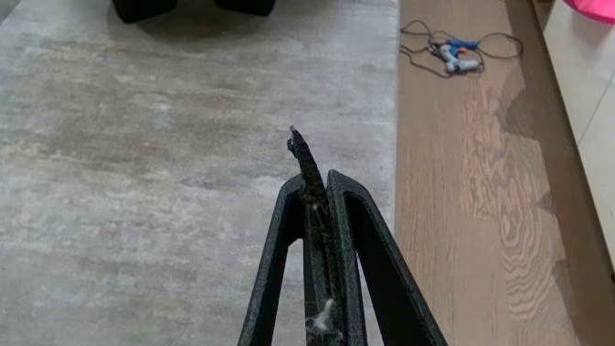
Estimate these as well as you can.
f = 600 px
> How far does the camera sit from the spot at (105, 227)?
It's 146.1 cm away.
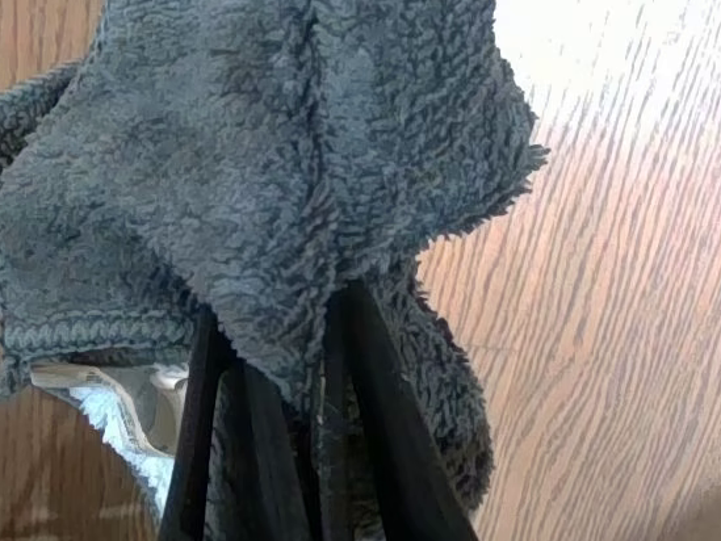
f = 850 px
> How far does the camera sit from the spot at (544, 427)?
It's 54.9 cm away.
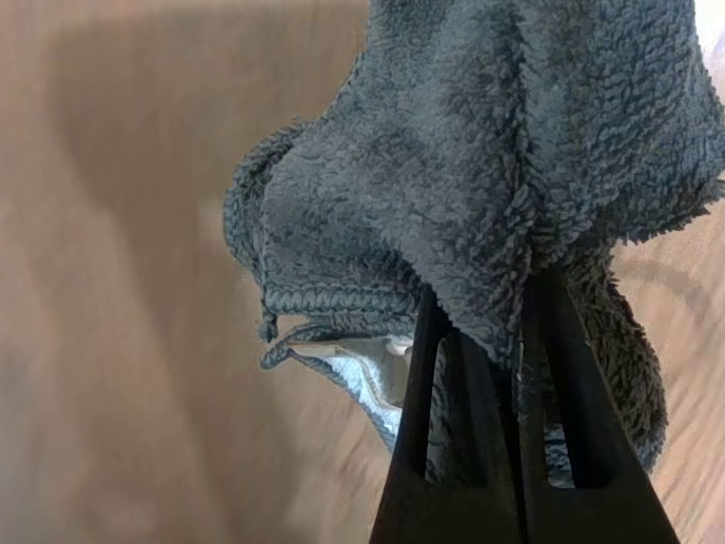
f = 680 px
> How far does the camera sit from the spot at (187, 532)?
It's 40.7 cm away.
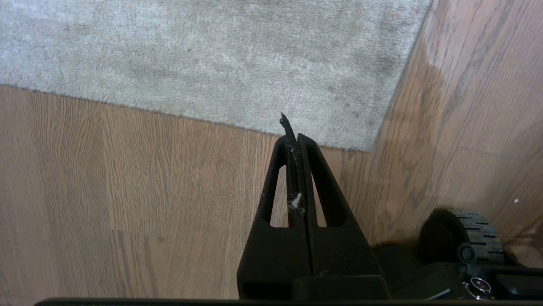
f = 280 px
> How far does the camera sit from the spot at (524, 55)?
It's 43.0 cm away.
